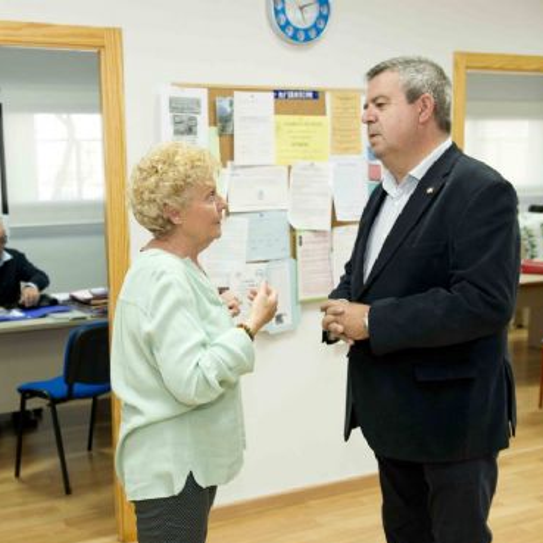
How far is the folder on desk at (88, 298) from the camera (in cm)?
468.8
